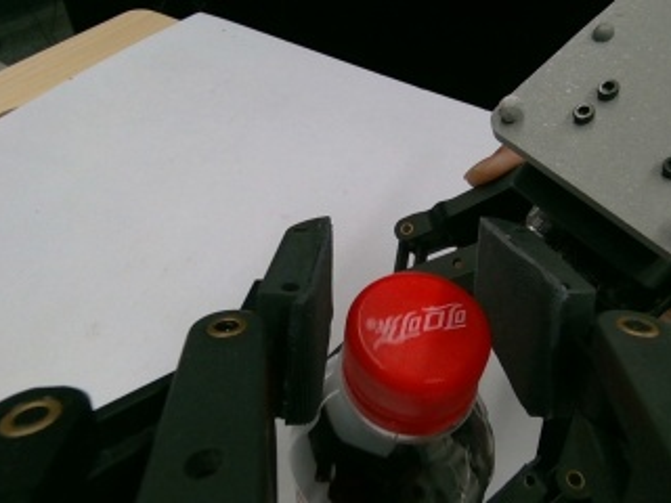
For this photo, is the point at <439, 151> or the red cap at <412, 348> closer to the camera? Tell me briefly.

Looks like the red cap at <412, 348>.

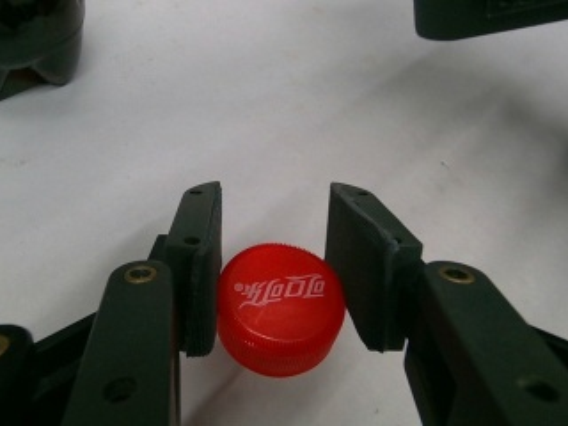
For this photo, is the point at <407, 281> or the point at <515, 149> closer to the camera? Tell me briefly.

Looks like the point at <407, 281>.

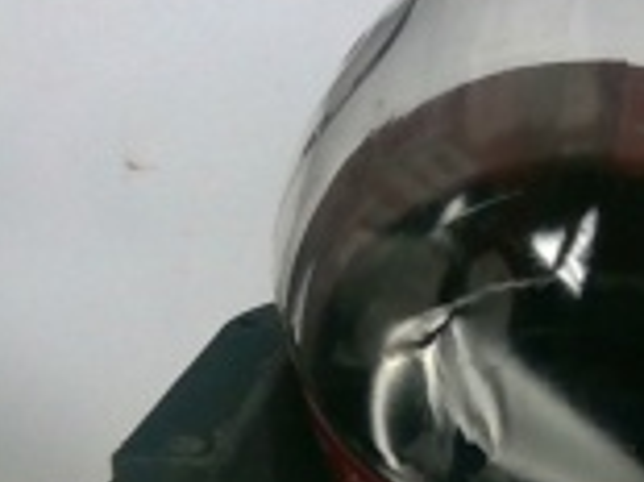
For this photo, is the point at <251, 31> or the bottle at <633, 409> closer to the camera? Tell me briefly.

Looks like the bottle at <633, 409>.

